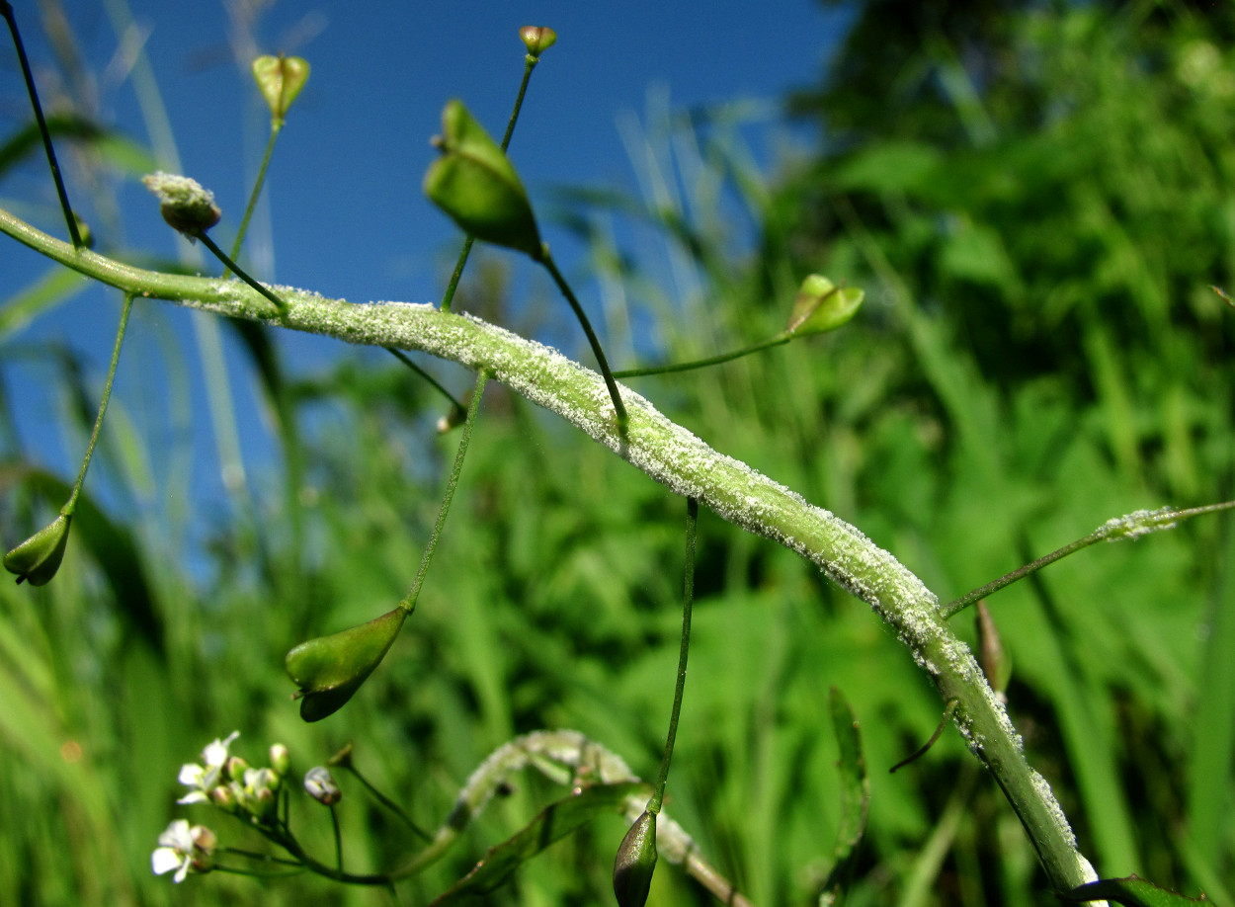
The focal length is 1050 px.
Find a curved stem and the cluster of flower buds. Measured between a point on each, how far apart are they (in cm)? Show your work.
Curved stem: pixel (446, 498), depth ~ 5.0 cm
Cluster of flower buds: pixel (235, 780), depth ~ 6.8 cm
Offset in the image plane ~ 2.6 cm
Depth offset = 6.8 - 5.0 = 1.8 cm
Straight-line distance = sqrt(offset in the image plane**2 + depth offset**2) = sqrt(2.6**2 + 1.8**2) = 3.2 cm
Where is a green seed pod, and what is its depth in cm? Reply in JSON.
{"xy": [480, 186], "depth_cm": 4.1}
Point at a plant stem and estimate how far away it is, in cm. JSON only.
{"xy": [682, 656], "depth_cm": 5.1}
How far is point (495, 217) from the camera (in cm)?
4.1
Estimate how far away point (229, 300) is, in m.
0.06
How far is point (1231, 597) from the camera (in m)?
0.08
